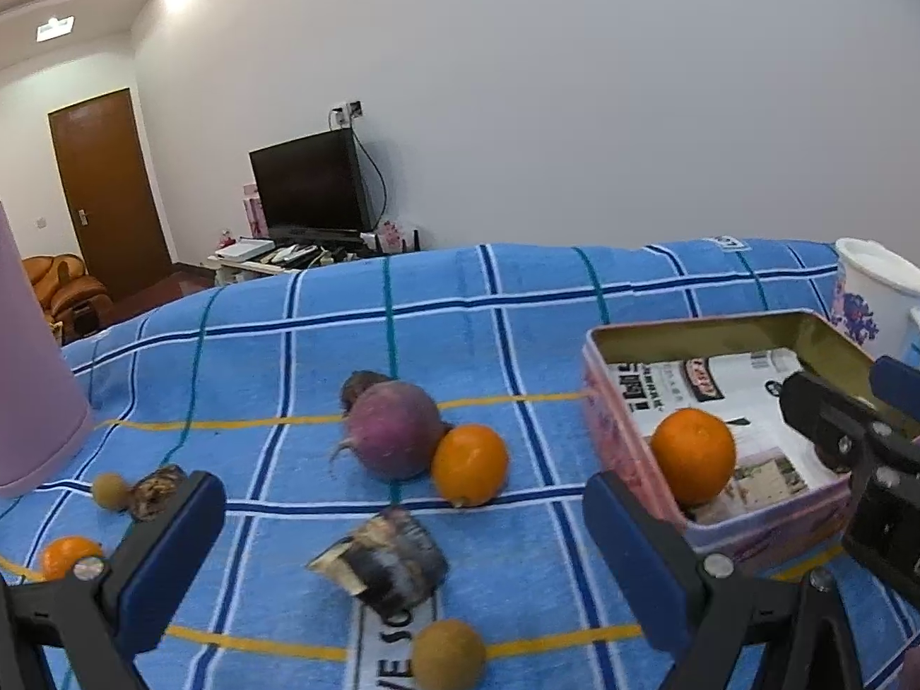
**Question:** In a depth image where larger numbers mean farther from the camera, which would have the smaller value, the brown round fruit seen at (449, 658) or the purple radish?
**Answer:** the brown round fruit

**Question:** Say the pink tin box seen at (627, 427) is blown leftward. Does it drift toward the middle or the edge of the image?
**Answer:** the middle

